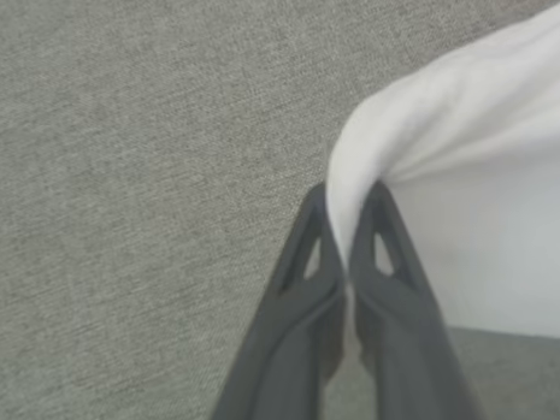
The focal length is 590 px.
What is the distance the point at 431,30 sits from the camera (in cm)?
17.8

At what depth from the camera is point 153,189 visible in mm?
189

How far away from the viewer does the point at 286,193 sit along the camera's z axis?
177mm

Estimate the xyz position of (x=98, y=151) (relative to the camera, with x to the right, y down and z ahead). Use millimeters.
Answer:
(-57, -19, 199)

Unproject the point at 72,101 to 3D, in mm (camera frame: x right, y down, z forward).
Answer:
(-68, -36, 207)

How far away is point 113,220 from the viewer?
7.50 inches

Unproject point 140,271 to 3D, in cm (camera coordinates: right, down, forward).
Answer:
(-4.0, 1.8, 18.4)

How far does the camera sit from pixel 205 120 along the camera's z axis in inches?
7.52

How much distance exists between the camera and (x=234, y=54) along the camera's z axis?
7.66 inches

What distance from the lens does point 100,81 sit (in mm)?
206

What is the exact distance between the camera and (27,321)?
0.624 ft

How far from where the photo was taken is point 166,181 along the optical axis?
18.9 centimetres

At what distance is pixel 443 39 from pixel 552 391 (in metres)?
0.106
